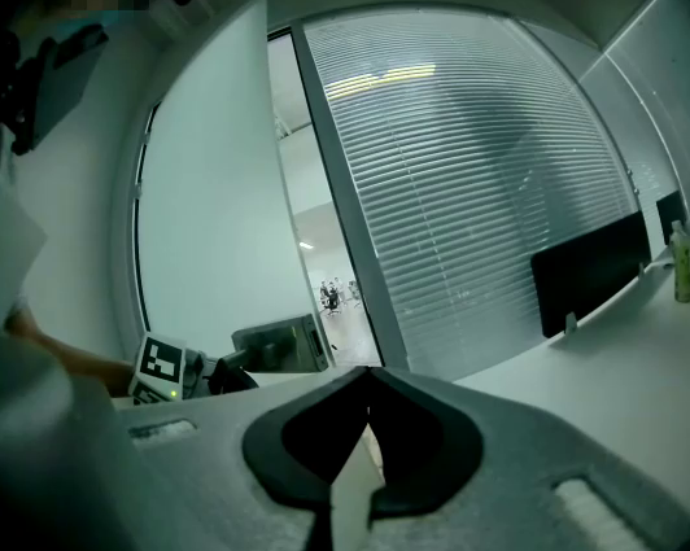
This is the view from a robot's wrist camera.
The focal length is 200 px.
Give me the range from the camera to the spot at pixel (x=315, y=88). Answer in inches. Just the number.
17.8

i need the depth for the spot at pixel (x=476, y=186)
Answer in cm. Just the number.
39.9

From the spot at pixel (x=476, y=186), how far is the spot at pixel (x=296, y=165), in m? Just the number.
1.833

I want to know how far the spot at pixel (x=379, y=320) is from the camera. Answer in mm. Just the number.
435

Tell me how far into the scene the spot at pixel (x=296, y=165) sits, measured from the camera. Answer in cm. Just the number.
178.5

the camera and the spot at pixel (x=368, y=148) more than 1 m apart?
Nope

